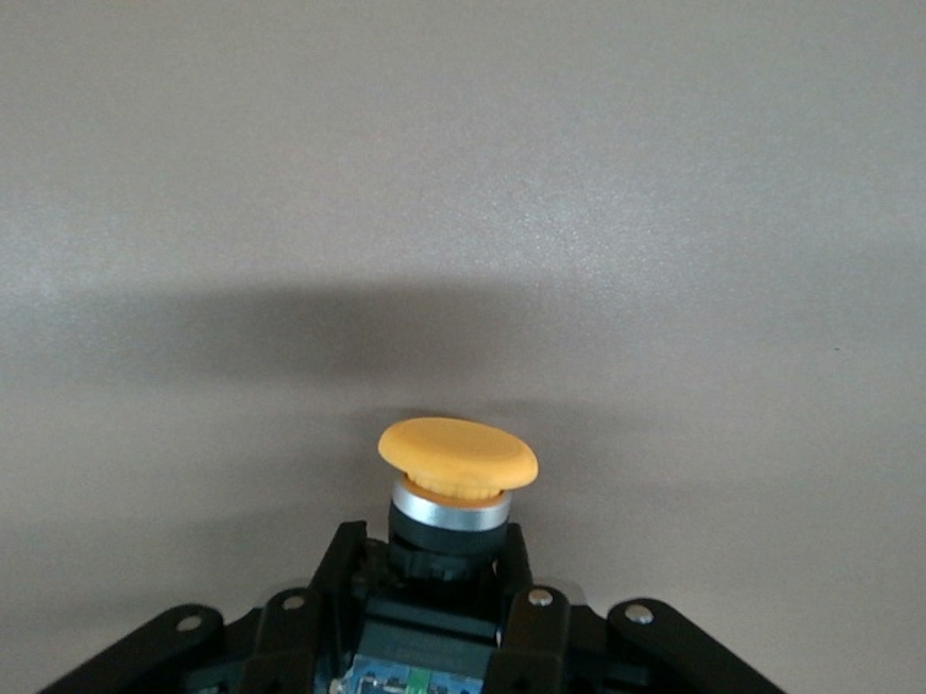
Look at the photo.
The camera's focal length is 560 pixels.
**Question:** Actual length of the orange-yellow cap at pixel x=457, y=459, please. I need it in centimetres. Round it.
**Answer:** 4

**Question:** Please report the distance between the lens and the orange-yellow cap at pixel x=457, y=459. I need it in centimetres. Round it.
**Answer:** 13

